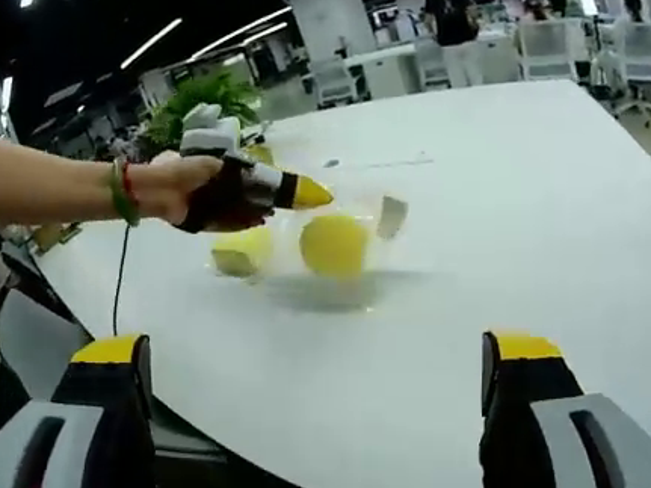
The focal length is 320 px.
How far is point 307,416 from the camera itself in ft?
0.875

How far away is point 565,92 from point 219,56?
568.5cm

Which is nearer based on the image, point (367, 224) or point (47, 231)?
point (367, 224)

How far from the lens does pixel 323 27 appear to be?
475.3 cm

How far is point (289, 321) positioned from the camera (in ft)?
1.237

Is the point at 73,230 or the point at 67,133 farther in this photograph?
the point at 67,133

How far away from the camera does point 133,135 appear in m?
4.715

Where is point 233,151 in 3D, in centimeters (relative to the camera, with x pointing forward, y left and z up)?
(34.5, 10.6, 10.4)

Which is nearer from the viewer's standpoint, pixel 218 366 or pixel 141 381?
pixel 141 381

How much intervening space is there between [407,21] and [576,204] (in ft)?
19.106

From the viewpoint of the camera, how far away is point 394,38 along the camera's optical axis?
15.742 feet

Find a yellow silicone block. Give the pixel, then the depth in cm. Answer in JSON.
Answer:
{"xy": [336, 245], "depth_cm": 35.9}

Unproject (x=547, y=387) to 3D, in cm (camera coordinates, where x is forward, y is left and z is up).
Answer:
(6.9, -6.3, -4.4)

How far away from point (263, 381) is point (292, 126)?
1.143 meters

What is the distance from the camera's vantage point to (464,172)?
52.0 cm

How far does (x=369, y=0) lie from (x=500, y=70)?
3.614 meters

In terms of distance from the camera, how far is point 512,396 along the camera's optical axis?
0.070 m

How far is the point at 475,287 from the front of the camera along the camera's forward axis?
322 mm

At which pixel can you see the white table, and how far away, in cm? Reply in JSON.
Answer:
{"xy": [509, 234], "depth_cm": 36.3}

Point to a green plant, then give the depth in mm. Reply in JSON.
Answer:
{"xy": [192, 92], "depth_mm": 842}
